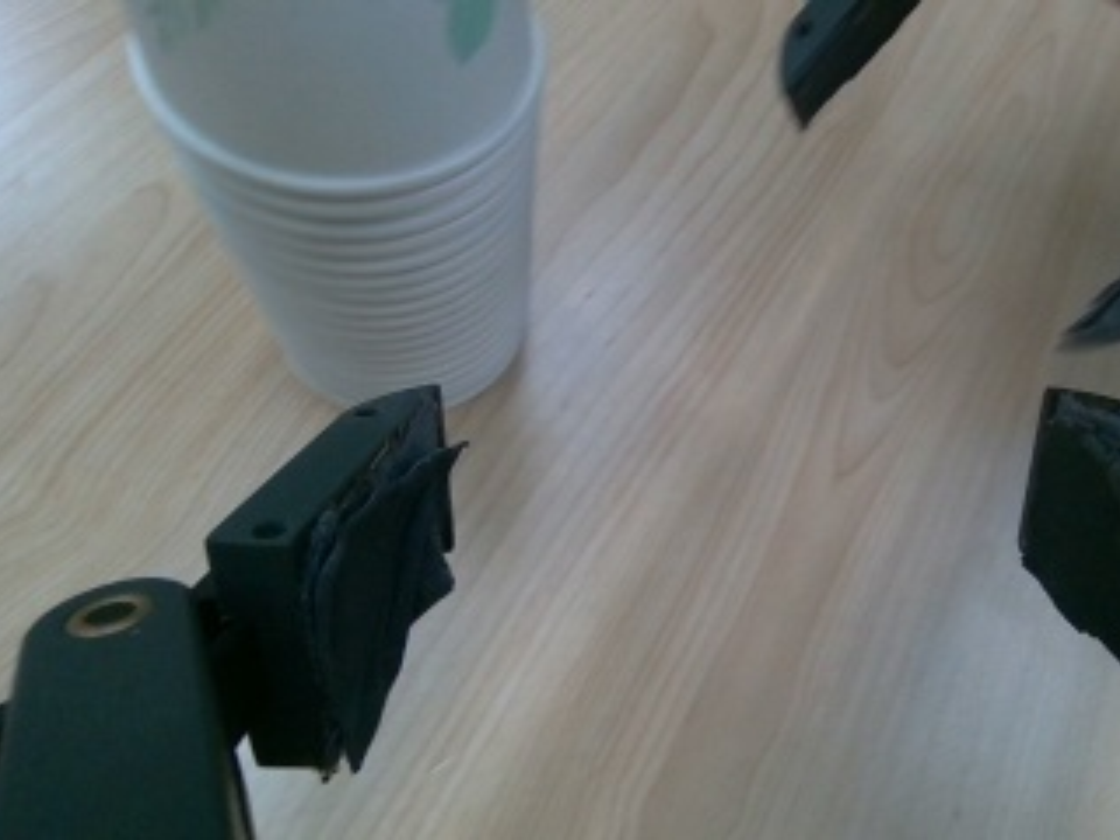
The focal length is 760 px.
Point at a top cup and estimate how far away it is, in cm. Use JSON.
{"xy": [334, 92], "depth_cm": 11.5}
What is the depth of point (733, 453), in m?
0.226
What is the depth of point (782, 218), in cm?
26.7
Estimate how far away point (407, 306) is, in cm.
16.5
